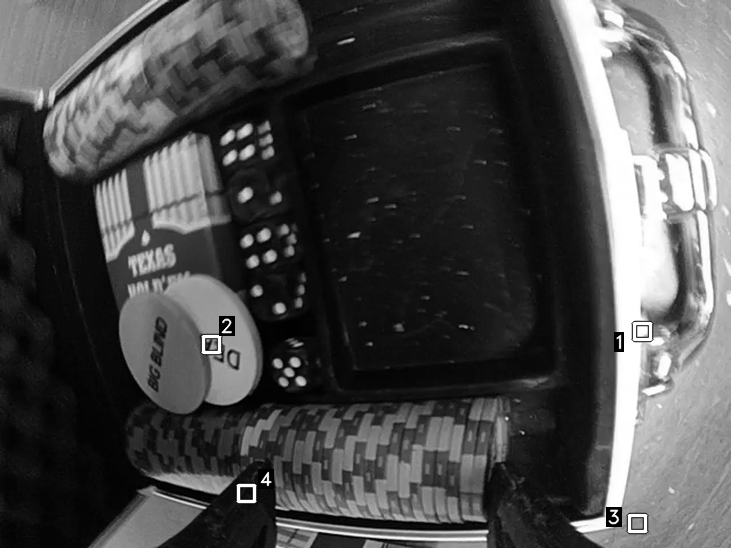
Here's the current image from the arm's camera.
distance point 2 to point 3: 19.1 centimeters
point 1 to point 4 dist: 10.2 centimeters
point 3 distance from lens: 12.0 centimeters
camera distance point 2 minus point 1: 4.0 centimeters
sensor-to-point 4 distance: 7.4 centimeters
